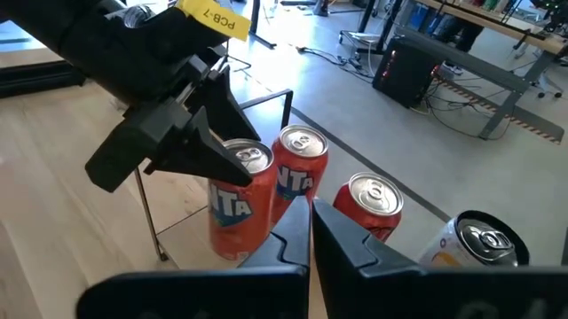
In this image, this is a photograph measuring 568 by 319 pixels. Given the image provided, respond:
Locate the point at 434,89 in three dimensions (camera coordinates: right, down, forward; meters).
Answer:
(1.547, -0.752, 3.056)

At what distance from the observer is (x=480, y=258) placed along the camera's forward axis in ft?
0.668

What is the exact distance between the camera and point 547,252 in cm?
176.1

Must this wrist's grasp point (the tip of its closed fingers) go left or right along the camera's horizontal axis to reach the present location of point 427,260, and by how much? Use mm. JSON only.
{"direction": "right", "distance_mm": 104}

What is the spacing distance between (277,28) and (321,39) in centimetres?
59.3

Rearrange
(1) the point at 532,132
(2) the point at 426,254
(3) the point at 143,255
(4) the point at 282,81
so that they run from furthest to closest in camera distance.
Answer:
1. (1) the point at 532,132
2. (4) the point at 282,81
3. (3) the point at 143,255
4. (2) the point at 426,254

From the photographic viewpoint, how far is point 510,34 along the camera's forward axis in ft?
7.105

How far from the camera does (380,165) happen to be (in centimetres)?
205.3

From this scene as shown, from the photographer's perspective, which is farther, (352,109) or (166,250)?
(352,109)

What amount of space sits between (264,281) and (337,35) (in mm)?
4346

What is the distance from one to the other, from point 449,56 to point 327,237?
9.855 feet

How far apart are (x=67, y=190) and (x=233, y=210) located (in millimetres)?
300

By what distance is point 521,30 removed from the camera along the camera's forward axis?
2139mm

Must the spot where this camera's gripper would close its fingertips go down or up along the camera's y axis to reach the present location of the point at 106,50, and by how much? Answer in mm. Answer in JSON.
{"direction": "up", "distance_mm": 89}

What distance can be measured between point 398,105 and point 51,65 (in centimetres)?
274.8

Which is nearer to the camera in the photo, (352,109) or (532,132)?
(352,109)

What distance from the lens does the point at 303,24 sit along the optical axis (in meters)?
4.080

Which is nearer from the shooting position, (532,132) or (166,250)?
(166,250)

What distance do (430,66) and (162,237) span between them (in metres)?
2.827

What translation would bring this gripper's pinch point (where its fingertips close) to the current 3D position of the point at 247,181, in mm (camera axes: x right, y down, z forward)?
(-46, -1, 134)

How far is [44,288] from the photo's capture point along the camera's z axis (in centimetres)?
31.0

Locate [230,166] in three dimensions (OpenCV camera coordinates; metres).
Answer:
(-0.046, 0.005, 0.227)

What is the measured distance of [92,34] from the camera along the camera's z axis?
18.0 centimetres

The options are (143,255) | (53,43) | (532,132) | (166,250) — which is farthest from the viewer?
(532,132)

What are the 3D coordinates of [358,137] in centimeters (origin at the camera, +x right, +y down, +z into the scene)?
(53.7, -17.6, 225.2)

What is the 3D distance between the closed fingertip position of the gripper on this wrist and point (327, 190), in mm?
1666

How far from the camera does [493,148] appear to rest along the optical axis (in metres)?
2.568
